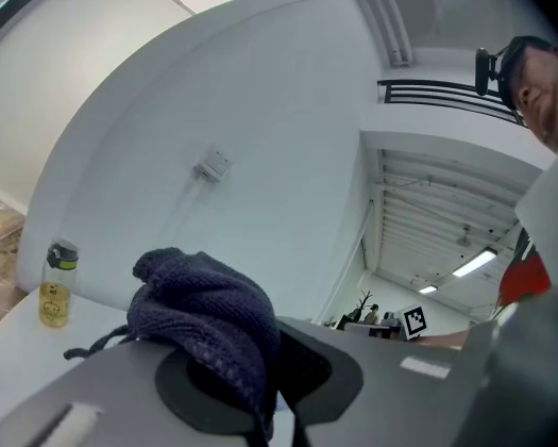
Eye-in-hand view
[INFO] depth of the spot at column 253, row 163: 566 millimetres
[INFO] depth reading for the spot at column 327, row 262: 1397 millimetres
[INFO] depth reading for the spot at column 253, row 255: 674 millimetres
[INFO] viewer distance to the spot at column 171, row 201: 384 millimetres
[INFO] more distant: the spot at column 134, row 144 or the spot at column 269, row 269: the spot at column 269, row 269
